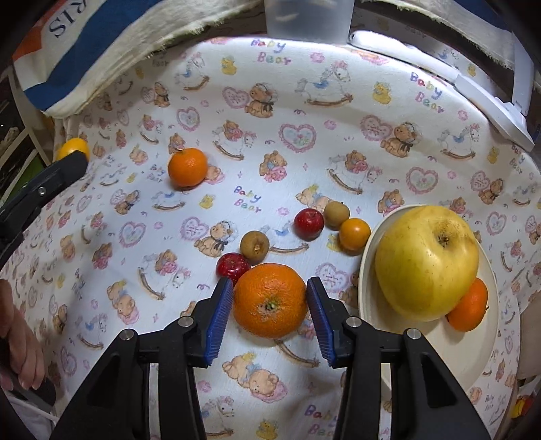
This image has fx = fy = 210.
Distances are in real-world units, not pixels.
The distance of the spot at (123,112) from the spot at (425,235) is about 37.2 cm.
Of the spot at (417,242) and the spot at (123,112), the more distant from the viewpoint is the spot at (123,112).
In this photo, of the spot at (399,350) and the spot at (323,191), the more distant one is the spot at (323,191).
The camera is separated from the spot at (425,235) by 10.2 cm.
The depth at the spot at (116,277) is 15.6 cm.
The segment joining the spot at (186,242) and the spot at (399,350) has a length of 17.9 cm.
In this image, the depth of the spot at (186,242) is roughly 17.9 cm.
